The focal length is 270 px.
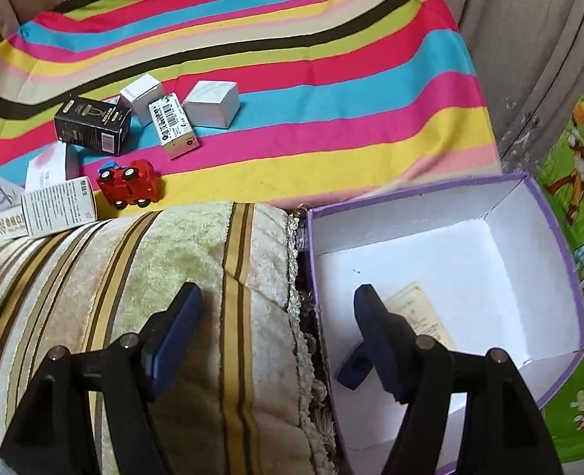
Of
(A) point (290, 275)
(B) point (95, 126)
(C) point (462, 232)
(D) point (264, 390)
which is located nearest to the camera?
(D) point (264, 390)

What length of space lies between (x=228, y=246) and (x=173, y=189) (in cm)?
10.7

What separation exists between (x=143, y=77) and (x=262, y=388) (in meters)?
0.33

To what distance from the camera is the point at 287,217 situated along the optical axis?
0.22 meters

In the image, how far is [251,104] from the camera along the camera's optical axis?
0.27 m

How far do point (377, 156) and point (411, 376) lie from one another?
8.53 inches

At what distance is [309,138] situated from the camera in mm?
252

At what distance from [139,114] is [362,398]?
0.39 meters

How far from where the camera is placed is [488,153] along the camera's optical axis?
0.24 metres

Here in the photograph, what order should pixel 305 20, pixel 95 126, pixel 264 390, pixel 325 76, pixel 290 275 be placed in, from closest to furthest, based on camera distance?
1. pixel 264 390
2. pixel 290 275
3. pixel 95 126
4. pixel 325 76
5. pixel 305 20

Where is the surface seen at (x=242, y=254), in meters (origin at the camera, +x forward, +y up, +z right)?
(0.159, -0.010, -0.029)

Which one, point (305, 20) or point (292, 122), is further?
point (305, 20)

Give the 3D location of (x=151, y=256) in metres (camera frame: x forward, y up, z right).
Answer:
(0.138, -0.012, -0.078)

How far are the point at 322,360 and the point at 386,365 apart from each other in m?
0.10

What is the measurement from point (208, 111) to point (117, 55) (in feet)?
1.15

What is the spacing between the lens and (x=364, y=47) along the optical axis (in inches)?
11.89

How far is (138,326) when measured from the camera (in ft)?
0.35

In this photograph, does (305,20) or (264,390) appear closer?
(264,390)

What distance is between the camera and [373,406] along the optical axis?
9.47 inches

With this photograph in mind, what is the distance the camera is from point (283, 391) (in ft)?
0.38

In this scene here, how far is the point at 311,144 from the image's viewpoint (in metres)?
0.25

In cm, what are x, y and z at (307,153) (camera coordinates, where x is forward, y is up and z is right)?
(24.4, 7.7, 1.5)

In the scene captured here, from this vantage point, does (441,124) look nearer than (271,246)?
No
